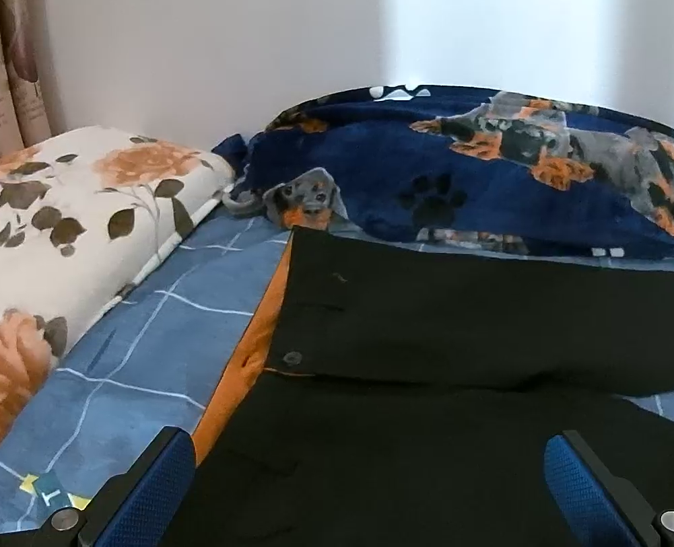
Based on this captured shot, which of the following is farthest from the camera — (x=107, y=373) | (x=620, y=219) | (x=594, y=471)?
(x=620, y=219)

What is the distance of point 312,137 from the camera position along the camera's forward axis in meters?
0.584

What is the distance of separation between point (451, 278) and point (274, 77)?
1.497ft

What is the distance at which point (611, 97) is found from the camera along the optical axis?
496mm

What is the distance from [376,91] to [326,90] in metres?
0.087

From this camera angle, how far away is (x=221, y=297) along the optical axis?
433mm

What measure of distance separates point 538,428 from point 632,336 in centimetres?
16.1

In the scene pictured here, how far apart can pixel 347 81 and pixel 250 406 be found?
51.7 centimetres

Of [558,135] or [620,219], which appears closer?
[620,219]

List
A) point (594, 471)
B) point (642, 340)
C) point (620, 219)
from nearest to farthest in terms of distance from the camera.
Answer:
point (594, 471) < point (642, 340) < point (620, 219)

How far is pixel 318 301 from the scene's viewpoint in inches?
15.15

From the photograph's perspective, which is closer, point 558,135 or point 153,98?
point 558,135

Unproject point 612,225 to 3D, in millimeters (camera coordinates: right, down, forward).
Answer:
(328, -65, 416)

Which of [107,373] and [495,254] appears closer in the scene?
[107,373]

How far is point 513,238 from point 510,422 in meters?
0.266

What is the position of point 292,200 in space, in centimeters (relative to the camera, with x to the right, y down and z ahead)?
(-5.9, -9.7, 53.7)

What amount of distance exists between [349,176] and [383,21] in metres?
0.271

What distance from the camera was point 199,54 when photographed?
629 millimetres

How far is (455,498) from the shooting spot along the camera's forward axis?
211mm

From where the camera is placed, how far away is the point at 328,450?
0.245 m

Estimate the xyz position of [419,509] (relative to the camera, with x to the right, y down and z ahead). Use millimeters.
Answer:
(46, 136, 208)

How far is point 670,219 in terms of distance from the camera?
0.398 m

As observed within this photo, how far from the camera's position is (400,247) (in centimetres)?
45.8
